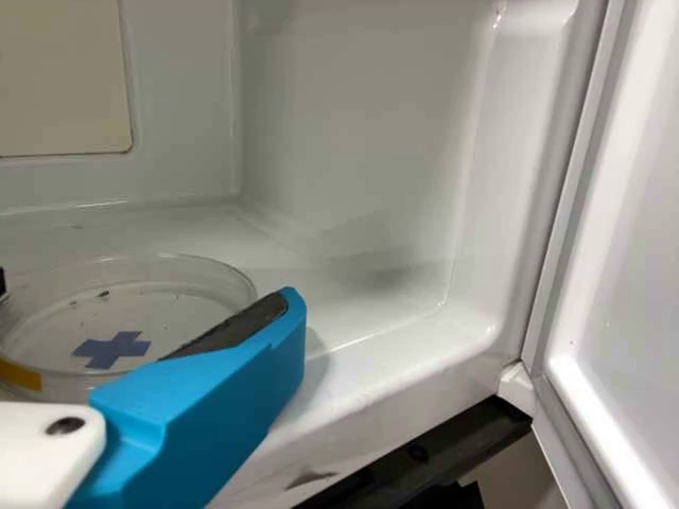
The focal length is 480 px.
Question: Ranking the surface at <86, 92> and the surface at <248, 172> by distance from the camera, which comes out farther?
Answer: That would be the surface at <248, 172>.

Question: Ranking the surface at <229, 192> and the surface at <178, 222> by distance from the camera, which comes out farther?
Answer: That would be the surface at <229, 192>.

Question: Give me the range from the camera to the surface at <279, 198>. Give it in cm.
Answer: 34.6 cm, roughly.

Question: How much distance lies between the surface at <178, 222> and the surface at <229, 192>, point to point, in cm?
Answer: Estimated: 6.5 cm.

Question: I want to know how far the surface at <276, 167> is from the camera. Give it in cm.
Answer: Roughly 34.5 cm from the viewpoint.

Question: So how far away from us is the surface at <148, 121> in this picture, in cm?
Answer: That's 34.1 cm.

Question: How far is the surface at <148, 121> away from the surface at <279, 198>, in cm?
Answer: Roughly 10.7 cm.

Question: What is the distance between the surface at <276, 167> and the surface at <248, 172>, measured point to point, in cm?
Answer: I'd say 4.2 cm.

